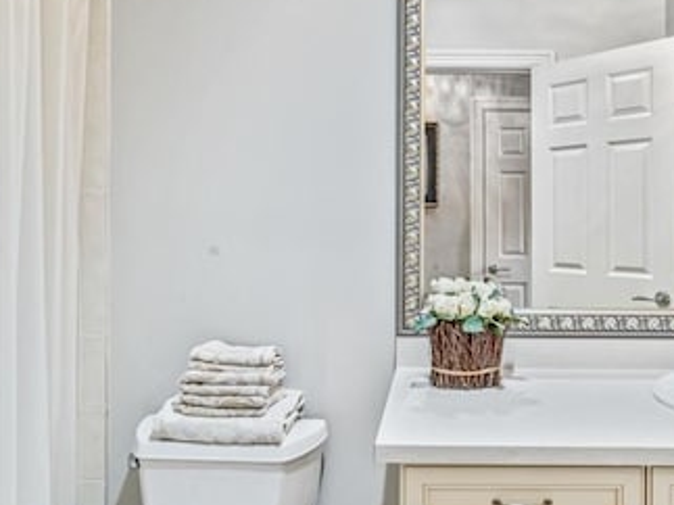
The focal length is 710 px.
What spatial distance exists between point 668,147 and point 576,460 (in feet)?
2.93

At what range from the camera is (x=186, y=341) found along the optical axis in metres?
1.96

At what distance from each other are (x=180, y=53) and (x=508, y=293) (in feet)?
3.48

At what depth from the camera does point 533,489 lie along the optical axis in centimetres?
126

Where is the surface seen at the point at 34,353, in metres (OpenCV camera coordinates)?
(-0.62, 0.21, 1.59)

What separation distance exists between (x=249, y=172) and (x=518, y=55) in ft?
2.51

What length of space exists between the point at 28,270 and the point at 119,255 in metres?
0.39

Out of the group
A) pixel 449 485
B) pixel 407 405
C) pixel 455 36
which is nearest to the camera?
pixel 449 485

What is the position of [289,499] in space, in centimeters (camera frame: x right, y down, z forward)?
(-10, 57, 171)

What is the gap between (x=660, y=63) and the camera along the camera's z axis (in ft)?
5.56

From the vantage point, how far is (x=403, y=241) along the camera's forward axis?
1832 millimetres

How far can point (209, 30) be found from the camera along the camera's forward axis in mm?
1890

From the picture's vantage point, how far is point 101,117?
6.35ft

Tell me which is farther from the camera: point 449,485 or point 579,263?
point 579,263

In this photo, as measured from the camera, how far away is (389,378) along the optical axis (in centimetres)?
188

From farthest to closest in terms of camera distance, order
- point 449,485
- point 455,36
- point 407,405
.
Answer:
point 455,36, point 407,405, point 449,485

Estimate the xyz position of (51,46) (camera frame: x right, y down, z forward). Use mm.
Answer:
(-629, -462, 1663)

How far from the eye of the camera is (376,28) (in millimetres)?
1826

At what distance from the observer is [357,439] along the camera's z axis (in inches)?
74.8

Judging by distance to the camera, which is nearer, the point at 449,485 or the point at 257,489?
the point at 449,485

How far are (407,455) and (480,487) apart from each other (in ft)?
0.47

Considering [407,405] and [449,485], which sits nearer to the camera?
[449,485]

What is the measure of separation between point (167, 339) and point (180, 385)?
0.72ft
